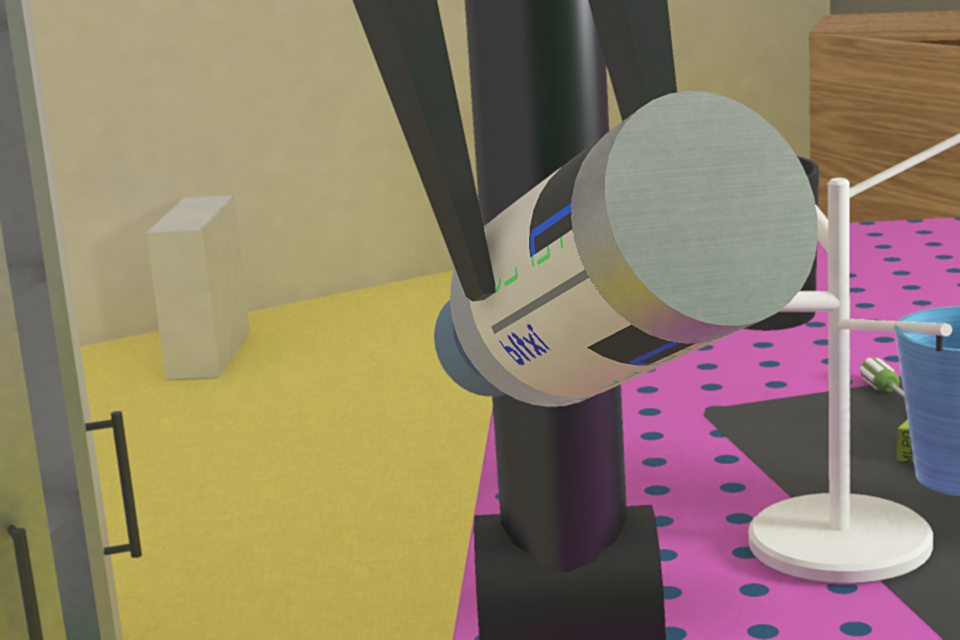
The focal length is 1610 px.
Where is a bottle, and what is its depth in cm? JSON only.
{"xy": [635, 255], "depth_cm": 31.6}
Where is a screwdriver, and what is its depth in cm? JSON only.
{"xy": [881, 376], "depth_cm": 134.7}
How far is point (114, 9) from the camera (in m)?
4.258
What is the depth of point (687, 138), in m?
0.327
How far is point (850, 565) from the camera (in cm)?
102.4
